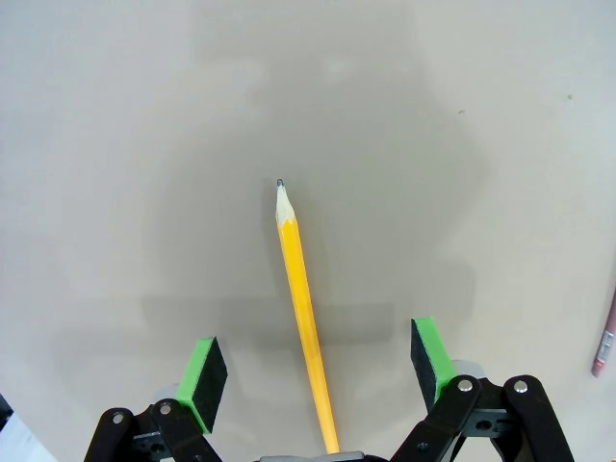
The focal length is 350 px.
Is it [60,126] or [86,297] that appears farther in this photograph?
[86,297]

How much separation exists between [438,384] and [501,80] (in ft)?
0.373

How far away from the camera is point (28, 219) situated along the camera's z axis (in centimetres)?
13.7

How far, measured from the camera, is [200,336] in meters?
0.161

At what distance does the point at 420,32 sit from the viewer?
107 mm

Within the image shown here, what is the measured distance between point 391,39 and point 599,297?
18.2 cm

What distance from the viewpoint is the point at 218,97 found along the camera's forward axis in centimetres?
11.7

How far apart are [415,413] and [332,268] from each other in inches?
4.47

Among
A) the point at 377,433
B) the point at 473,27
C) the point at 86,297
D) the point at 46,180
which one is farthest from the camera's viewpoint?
the point at 377,433

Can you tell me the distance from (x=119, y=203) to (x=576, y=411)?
342 millimetres

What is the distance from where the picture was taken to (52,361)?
176 millimetres

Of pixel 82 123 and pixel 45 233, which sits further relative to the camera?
pixel 45 233

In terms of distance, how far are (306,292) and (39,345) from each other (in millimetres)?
183

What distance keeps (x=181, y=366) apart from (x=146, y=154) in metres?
0.111

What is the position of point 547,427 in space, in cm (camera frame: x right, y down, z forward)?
(6.3, 5.0, 6.8)

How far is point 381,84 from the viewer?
115mm

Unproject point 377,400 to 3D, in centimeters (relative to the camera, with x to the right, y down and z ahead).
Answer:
(3.8, 9.0, 17.8)

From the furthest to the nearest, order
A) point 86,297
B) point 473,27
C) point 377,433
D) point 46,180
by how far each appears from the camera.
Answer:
point 377,433 → point 86,297 → point 46,180 → point 473,27

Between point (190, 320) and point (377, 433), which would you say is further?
point (377, 433)

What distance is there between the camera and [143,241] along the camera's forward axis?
14.1cm

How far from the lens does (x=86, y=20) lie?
4.00 inches

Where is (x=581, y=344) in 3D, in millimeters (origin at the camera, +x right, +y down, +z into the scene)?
(173, 67, 167)

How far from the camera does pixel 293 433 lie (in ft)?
0.629
